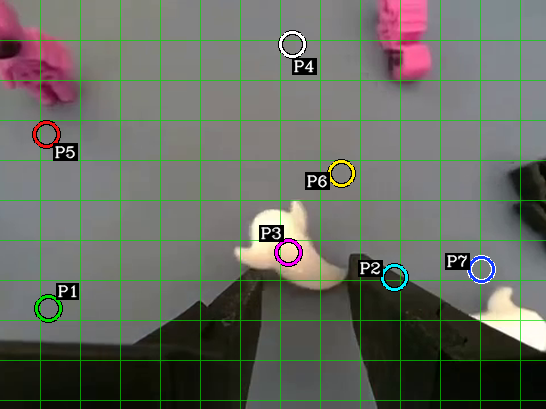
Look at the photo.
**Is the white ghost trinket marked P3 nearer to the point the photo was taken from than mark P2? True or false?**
False

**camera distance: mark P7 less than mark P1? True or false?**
False

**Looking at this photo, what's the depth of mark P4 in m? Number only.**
0.133

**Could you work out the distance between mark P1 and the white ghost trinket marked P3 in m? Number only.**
0.069

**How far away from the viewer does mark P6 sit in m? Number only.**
0.124

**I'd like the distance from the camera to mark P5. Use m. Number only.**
0.112

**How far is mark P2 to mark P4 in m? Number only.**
0.091

